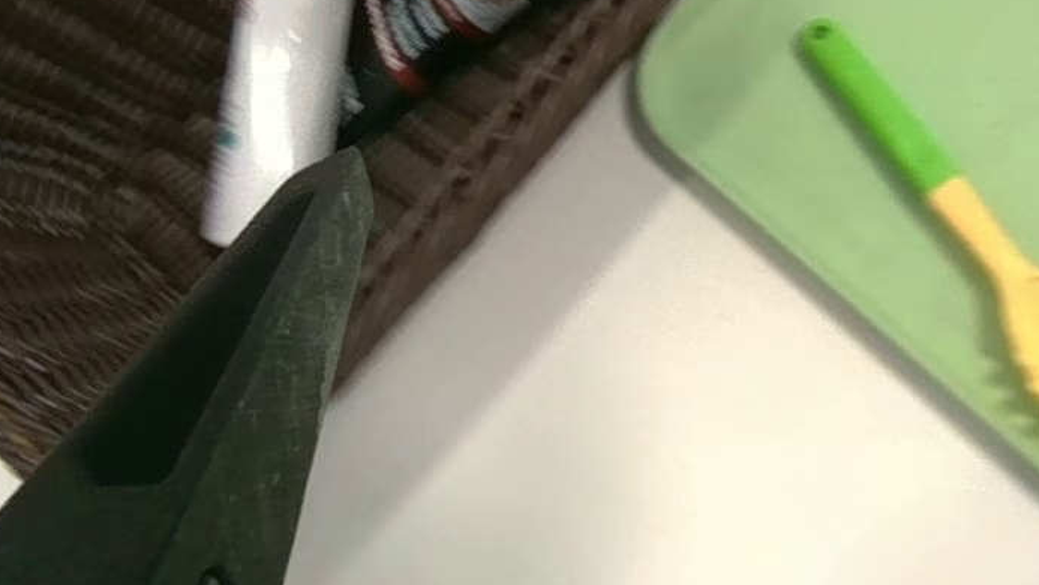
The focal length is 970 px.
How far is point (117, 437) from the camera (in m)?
0.079
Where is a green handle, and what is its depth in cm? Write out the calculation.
Pixel: (906, 140)
Opposite edges: (808, 24), (941, 183)
Size in the image = √((941 - 808)² + (183 - 24)²) = 207 px
True size ≈ 7.6 cm
Distance from the camera = focal length · true size / size in the image = 970 · 7.6 / 207 = 35.6 cm
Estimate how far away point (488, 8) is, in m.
0.342
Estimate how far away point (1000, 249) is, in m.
0.314
